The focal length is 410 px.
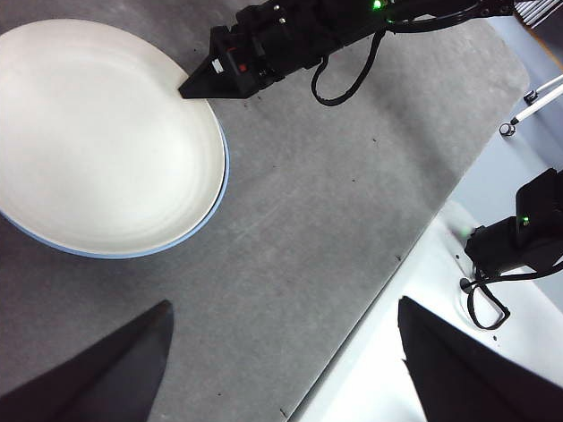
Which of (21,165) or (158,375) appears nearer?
(158,375)

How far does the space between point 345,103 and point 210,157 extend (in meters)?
0.255

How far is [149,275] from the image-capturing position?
0.343 meters

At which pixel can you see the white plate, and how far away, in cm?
(102, 131), 33.9 cm

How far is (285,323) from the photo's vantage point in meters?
0.382

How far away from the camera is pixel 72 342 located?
300 mm

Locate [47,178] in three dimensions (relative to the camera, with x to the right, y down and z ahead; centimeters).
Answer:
(-17.4, -2.4, 30.7)

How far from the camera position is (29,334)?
291 mm

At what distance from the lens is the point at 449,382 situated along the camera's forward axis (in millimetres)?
89

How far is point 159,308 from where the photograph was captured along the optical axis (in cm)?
11.4

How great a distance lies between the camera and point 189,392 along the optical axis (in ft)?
1.060

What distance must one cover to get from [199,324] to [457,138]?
49.4cm

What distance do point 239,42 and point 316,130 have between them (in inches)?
7.05

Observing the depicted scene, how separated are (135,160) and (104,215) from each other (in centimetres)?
5.5

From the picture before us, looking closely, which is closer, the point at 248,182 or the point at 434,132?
the point at 248,182

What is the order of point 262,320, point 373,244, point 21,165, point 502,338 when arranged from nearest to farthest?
point 21,165
point 262,320
point 373,244
point 502,338

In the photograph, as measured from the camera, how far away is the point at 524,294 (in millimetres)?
553

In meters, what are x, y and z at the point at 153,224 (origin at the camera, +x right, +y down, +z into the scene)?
(-0.103, 0.011, 0.329)
